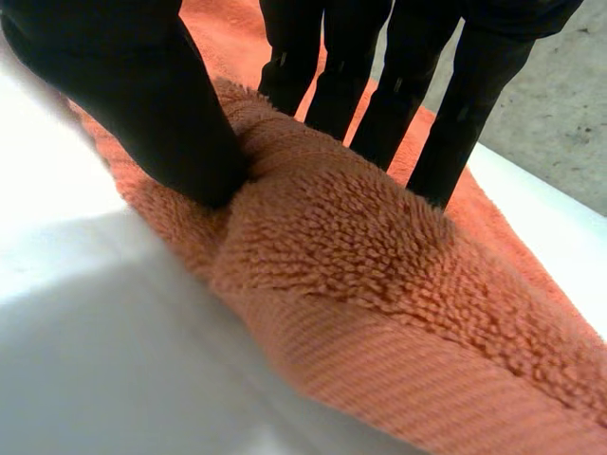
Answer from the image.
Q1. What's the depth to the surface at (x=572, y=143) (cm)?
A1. 47.9 centimeters

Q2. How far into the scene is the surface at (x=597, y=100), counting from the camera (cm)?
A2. 45.4 centimeters

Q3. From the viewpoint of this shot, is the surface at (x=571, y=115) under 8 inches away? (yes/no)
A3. no

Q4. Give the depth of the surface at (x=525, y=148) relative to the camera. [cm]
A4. 50.8 centimeters

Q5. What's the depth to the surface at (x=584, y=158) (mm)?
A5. 475 millimeters

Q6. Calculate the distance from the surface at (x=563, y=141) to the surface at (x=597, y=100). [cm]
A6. 5.7 centimeters

